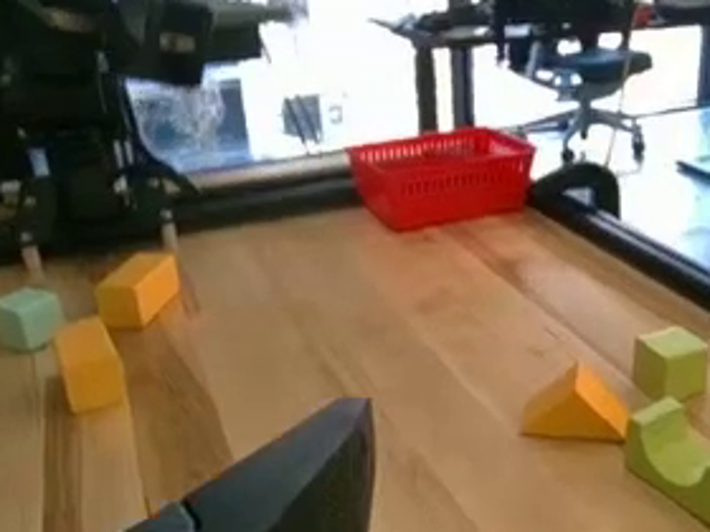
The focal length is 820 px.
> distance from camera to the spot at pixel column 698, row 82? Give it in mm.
4462 mm.
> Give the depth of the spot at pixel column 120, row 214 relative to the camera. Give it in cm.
74.0 cm.
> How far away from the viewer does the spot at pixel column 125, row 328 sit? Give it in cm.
59.4 cm.
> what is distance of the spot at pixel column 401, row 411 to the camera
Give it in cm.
45.9 cm.
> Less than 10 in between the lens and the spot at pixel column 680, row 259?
Nope.
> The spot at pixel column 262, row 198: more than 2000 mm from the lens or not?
Nope.
